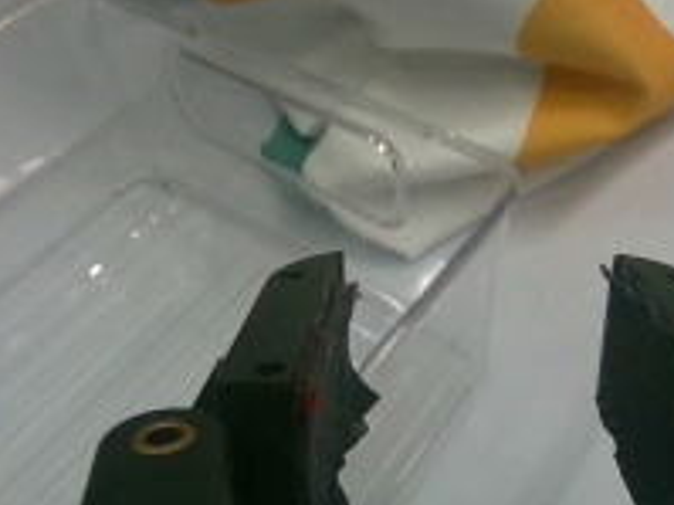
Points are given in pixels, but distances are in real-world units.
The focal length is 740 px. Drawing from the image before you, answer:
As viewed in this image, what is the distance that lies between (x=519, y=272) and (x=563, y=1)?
0.281 feet

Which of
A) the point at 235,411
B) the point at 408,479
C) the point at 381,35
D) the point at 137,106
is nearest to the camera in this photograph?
the point at 235,411

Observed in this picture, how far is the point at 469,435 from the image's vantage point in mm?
207

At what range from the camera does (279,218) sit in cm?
26.7

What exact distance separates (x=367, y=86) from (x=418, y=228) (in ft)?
0.166

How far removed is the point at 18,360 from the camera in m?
0.239

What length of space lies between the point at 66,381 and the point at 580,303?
0.536 feet

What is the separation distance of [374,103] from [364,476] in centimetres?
12.0

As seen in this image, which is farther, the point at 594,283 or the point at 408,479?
the point at 594,283

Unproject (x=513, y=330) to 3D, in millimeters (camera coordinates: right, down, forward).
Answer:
(56, 25, 228)

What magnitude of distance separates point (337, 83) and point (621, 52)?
9.5 centimetres

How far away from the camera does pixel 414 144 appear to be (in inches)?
9.25

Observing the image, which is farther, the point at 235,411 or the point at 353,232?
the point at 353,232

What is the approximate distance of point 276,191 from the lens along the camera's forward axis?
27.6 centimetres

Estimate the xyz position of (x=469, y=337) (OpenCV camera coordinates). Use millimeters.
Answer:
(42, 27, 227)

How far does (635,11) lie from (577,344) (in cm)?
10.2

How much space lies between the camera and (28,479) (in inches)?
8.35

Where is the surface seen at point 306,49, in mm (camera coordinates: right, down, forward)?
(-10, -72, 267)

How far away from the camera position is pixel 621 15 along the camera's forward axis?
0.212 metres

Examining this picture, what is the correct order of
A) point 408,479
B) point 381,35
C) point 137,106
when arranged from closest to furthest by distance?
point 408,479 < point 381,35 < point 137,106

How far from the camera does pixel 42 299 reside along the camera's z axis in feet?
0.833

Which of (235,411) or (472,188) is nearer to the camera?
(235,411)

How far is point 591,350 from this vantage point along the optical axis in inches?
8.69
